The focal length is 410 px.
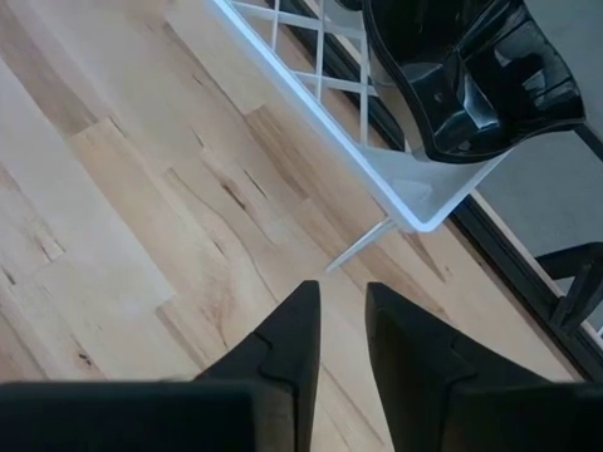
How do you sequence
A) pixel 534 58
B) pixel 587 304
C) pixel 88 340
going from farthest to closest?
pixel 587 304 > pixel 88 340 > pixel 534 58

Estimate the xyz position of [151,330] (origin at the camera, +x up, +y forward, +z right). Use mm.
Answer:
(-73, 281, -104)

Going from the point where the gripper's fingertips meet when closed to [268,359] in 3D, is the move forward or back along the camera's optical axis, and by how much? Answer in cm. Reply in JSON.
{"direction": "back", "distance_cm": 4.5}

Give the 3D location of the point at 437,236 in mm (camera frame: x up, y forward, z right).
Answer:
(-9, 348, 116)

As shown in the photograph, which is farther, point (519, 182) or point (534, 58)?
point (519, 182)

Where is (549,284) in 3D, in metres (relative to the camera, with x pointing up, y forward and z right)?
(-0.050, 0.350, 0.214)

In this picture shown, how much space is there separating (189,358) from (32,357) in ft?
0.325

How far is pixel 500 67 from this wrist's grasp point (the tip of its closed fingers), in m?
0.166

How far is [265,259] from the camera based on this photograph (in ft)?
1.021

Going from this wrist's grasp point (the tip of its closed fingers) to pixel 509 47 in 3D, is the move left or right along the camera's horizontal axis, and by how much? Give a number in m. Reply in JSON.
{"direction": "right", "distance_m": 0.093}

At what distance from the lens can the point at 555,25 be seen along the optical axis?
1.734m

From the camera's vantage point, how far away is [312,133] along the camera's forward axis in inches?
13.65

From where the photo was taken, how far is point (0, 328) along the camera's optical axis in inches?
10.30

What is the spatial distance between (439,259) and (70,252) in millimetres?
283

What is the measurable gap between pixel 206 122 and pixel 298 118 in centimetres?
7.7

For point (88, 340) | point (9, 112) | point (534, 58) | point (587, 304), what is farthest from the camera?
point (587, 304)

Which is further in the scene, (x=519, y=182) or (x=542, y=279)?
(x=519, y=182)

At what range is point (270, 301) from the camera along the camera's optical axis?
304mm

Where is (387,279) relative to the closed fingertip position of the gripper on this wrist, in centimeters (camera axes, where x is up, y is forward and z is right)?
(-2.4, 22.0, 5.9)

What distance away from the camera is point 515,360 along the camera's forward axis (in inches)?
13.23

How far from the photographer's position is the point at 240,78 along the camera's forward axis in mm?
350

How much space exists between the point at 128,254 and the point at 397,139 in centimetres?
23.8

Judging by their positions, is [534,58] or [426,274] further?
[426,274]

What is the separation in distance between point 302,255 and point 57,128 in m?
0.209

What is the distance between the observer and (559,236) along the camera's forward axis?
1.456 m

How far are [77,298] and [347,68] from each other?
28.4 centimetres

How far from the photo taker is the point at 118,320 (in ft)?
0.913
